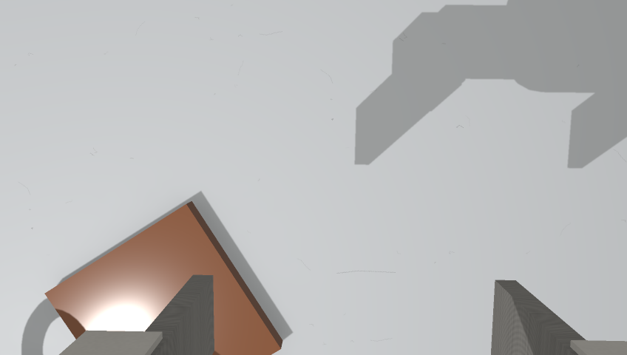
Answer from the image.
Should the hand be moved left or right to match up with the tile at (154, 280)?
A: left
B: right
Answer: A: left
Current distance from fingertips to the spot at (422, 141)?
A: 10.7 centimeters
B: 18.0 centimeters
Answer: A: 10.7 centimeters
Is the target, the spot at (32, 156), left or right of where the fingers are?
A: left
B: right
Answer: A: left
relative position of the spot at (142, 135) wrt fingertips in gripper coords
A: 9.4 centimeters to the right / 5.0 centimeters up / 8.9 centimeters forward
B: 9.4 centimeters to the left / 5.0 centimeters up / 8.9 centimeters forward
C: 9.4 centimeters to the left / 5.0 centimeters down / 8.9 centimeters forward
D: 9.4 centimeters to the right / 5.0 centimeters down / 8.9 centimeters forward
Answer: B: 9.4 centimeters to the left / 5.0 centimeters up / 8.9 centimeters forward
How far does the camera sit from the tile at (154, 280)?
A: 42.1 centimeters
B: 12.2 centimeters
C: 78.3 centimeters
D: 22.6 centimeters
Answer: D: 22.6 centimeters
How much more forward travel do the fingers need to be level with the spot at (32, 156)?
A: 9.0 centimeters
B: 16.2 centimeters
C: 29.4 centimeters
D: 5.0 centimeters
Answer: A: 9.0 centimeters
